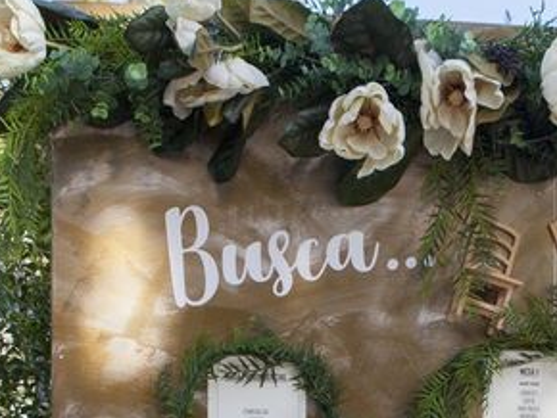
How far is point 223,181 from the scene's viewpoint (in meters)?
2.94

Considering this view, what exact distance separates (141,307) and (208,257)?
189mm

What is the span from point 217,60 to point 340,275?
1.87 feet

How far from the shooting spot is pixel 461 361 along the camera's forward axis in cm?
295

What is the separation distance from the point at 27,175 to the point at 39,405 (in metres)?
1.41

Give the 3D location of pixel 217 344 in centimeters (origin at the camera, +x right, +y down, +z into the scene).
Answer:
(-13, 30, 295)

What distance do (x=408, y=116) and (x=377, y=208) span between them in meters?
0.23

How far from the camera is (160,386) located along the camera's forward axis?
2.95 m

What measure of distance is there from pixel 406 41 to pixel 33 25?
2.66ft

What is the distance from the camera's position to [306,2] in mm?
2904

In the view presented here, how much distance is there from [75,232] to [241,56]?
21.7 inches

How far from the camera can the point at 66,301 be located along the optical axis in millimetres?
2989

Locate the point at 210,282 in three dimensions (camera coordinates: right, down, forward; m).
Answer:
(-0.15, 0.17, 2.96)

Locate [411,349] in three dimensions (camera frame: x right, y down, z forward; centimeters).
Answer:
(31, 33, 296)

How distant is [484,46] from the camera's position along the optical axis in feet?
9.45

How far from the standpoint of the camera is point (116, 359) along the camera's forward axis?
117 inches

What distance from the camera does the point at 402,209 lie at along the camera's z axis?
2955mm

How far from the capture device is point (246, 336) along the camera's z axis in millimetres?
2954
